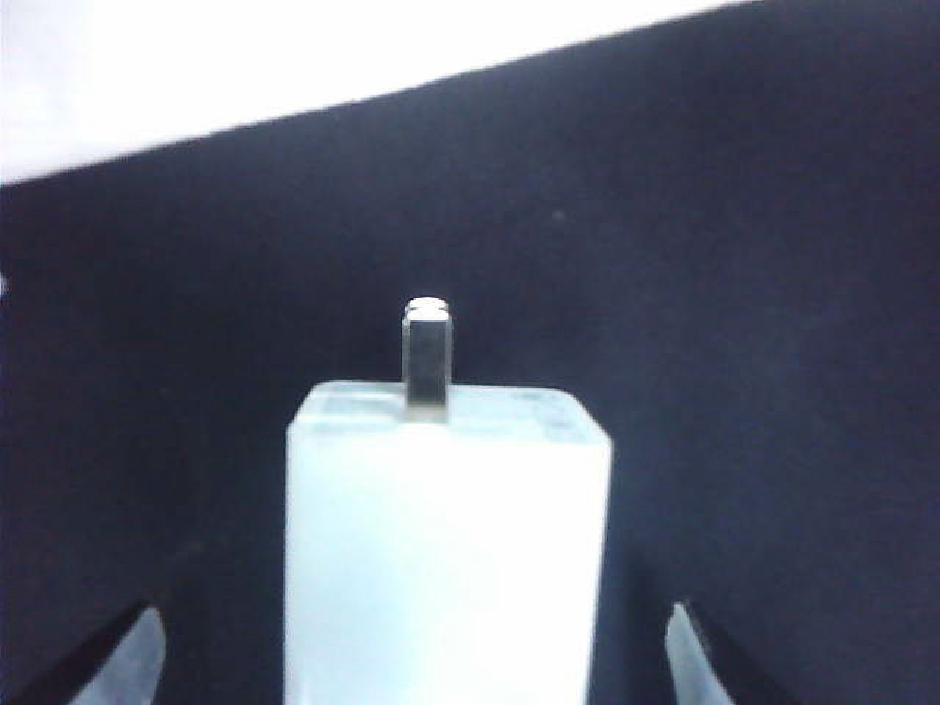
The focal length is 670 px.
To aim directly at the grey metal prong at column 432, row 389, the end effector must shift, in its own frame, up.
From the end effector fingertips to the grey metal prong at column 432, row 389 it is 3.1 centimeters.
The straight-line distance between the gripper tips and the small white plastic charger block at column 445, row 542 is 1.4 centimeters.
